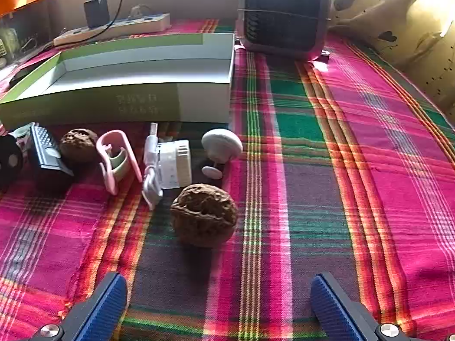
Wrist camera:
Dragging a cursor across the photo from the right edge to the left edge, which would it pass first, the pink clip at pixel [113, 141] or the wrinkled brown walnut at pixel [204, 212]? The wrinkled brown walnut
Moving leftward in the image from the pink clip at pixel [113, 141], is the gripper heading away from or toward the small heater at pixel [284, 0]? Away from
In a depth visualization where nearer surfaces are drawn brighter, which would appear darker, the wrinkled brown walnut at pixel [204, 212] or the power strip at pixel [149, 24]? The power strip
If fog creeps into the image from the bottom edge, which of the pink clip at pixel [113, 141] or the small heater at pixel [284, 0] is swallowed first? The pink clip
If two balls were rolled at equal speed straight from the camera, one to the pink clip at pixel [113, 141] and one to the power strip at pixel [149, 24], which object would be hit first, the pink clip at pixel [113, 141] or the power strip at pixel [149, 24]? The pink clip
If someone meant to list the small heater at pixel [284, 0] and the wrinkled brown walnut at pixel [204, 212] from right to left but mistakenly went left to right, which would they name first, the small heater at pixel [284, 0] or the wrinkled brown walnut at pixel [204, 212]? The wrinkled brown walnut
